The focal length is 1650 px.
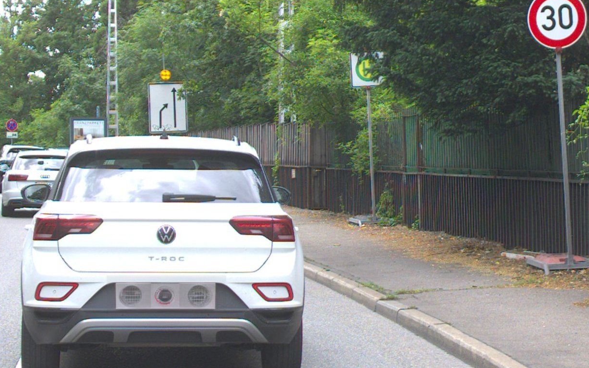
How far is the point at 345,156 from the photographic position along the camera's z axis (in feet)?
118

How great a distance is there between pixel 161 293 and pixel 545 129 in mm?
11197

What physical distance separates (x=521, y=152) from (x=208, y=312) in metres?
12.1

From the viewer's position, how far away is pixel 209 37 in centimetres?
5541

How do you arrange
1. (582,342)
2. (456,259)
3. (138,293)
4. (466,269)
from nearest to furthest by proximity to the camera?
(138,293)
(582,342)
(466,269)
(456,259)

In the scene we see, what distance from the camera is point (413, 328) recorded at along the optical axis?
1376cm

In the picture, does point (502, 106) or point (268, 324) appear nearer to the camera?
point (268, 324)

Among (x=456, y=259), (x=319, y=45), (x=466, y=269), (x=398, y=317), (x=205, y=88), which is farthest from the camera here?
(x=205, y=88)

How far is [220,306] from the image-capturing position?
30.5ft

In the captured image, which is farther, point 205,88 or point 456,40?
point 205,88

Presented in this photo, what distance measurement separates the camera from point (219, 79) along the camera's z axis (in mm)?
55102

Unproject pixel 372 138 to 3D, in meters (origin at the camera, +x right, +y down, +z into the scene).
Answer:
(1.37, -0.79, 29.05)

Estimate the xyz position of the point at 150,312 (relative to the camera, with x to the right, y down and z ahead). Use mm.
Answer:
(-833, 735, 9559)

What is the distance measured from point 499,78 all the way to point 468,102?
0.94 metres

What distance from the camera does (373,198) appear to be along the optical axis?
30728 millimetres

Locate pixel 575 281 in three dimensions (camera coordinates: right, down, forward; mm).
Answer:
(2712, 931, 15908)

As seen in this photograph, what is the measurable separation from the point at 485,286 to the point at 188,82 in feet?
124

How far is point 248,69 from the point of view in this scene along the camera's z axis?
53.9 metres

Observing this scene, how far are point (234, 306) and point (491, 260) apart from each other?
10004mm

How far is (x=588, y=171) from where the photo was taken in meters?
18.3

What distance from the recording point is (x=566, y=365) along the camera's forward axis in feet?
34.6

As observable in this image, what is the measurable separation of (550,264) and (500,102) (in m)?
3.68

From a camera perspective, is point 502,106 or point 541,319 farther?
point 502,106
